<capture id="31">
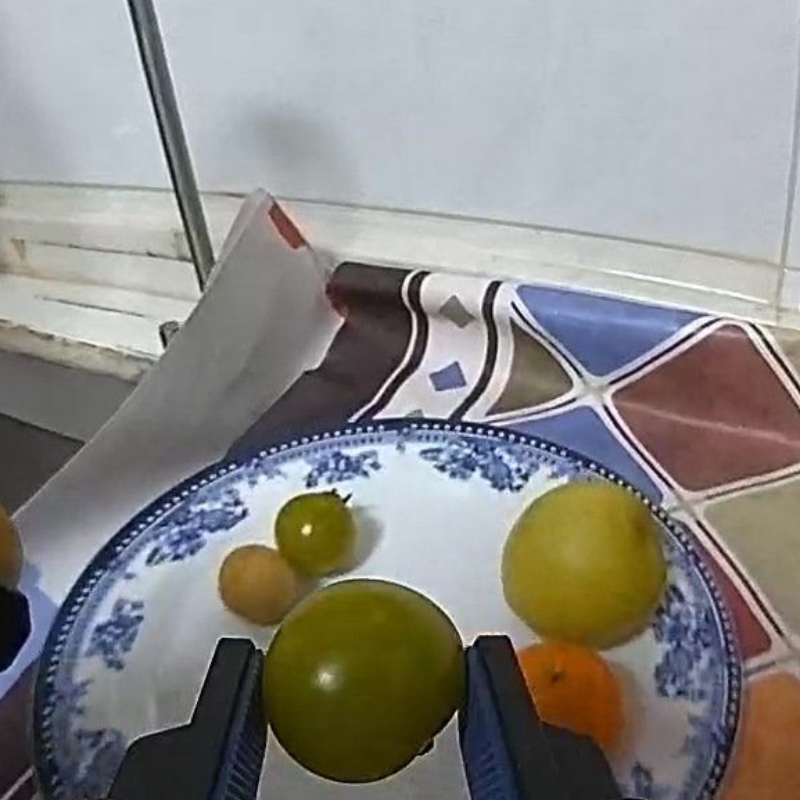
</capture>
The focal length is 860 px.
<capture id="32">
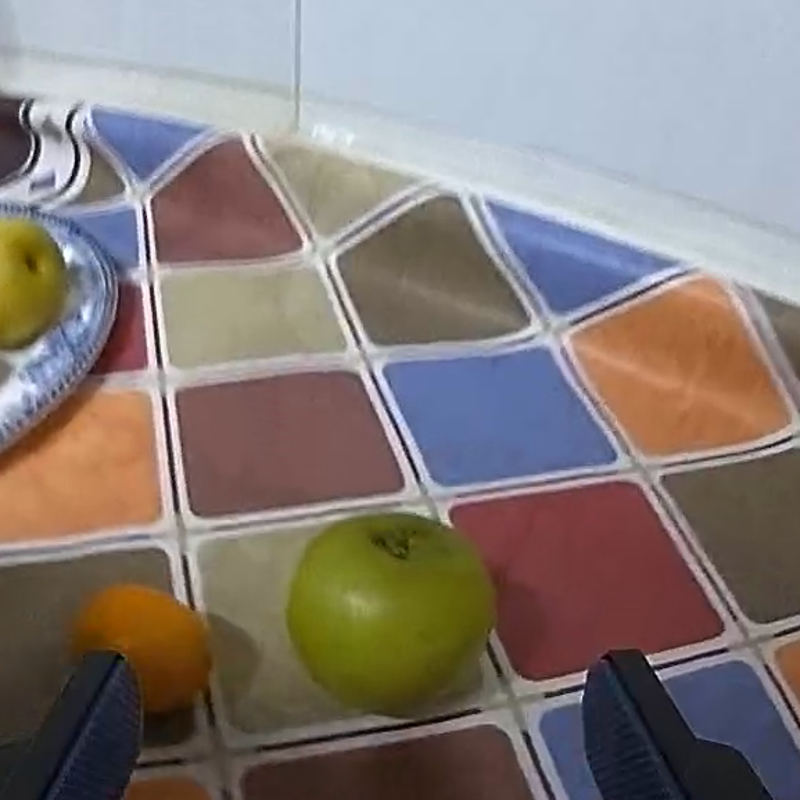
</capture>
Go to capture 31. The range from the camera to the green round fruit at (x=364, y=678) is 10.8 centimetres.
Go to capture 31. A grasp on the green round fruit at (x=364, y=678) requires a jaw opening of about 2.7 centimetres.
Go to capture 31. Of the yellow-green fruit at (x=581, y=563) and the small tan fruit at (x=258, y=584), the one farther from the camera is the small tan fruit.
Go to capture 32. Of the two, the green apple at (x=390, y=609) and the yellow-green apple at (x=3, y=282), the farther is the yellow-green apple.
